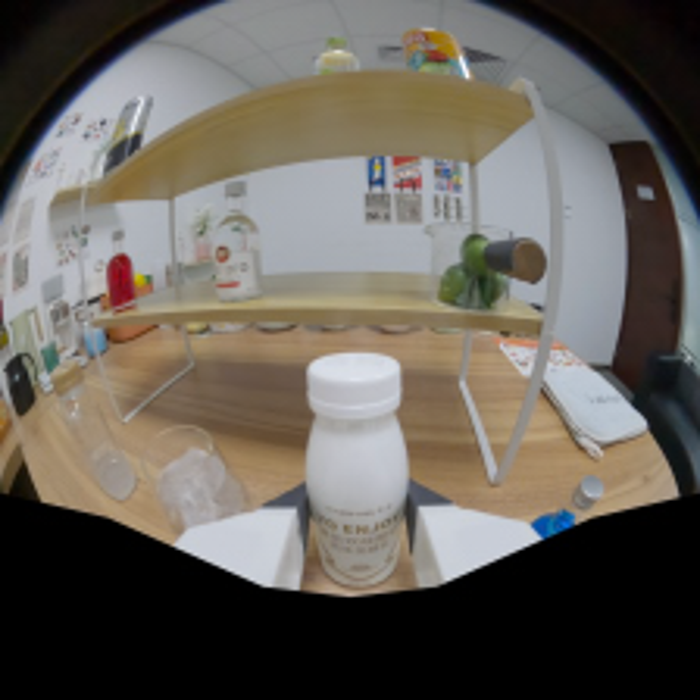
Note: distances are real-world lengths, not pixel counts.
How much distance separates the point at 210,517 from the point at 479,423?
0.953ft

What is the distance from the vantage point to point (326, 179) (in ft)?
5.64

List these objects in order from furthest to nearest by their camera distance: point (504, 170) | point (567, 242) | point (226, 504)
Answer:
point (567, 242) > point (504, 170) > point (226, 504)

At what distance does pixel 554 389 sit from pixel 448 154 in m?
0.35

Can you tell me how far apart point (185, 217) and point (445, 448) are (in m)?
1.65

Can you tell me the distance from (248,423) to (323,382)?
0.26 m

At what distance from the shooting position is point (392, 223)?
178.3 centimetres

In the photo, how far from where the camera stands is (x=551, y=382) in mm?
329

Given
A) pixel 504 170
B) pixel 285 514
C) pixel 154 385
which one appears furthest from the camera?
pixel 504 170

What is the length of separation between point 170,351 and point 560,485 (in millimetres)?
735

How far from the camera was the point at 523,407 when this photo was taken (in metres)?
0.17

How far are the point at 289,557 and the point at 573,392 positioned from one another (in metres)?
0.42

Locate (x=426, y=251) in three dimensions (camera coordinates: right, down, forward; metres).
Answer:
(0.549, -0.722, 1.821)

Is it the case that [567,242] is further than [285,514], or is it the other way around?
[567,242]

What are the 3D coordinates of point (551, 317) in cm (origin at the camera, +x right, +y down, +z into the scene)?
(13.1, -2.3, 14.1)

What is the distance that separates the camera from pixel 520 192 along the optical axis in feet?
4.88

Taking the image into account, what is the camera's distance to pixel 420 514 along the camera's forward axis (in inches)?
3.46

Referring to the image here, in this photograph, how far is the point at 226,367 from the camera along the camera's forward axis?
458 millimetres

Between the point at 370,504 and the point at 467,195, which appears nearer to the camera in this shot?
the point at 370,504

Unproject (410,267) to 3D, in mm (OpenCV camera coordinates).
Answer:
(441, -616, 1886)

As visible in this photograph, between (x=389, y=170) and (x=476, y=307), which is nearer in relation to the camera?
(x=476, y=307)

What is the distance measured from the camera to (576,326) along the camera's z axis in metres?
1.80

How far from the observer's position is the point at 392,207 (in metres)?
1.74
